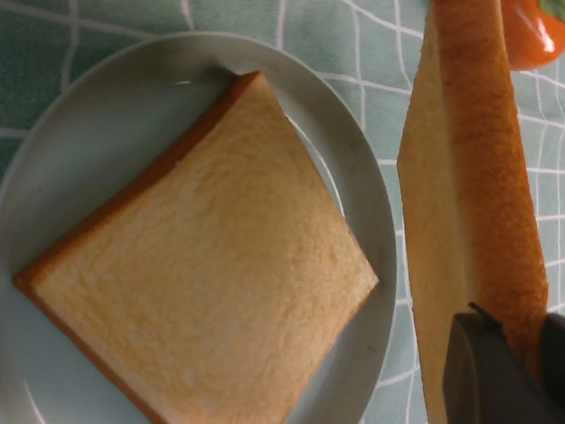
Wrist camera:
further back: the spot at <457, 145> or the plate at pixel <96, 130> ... the plate at pixel <96, 130>
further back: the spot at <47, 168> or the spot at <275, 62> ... the spot at <275, 62>
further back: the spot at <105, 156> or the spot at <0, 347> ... the spot at <105, 156>
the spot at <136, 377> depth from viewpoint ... 165mm
